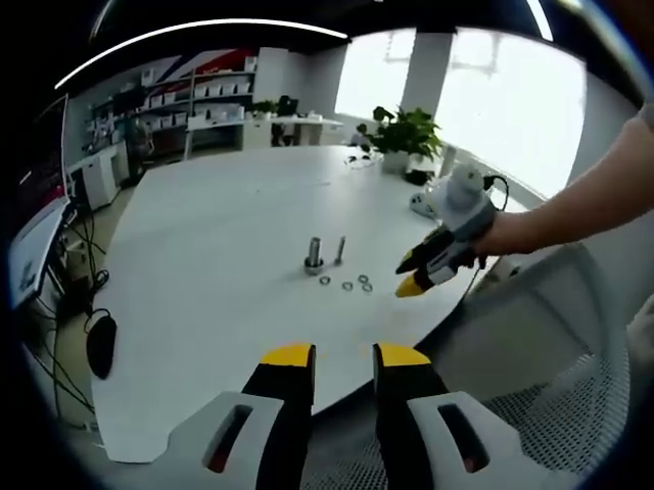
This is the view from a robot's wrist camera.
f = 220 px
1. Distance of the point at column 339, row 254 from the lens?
16.0 inches
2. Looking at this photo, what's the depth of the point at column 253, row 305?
12.2 inches
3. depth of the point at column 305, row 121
112.3 inches
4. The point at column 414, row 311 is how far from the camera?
13.8 inches
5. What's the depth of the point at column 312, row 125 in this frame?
122.6 inches
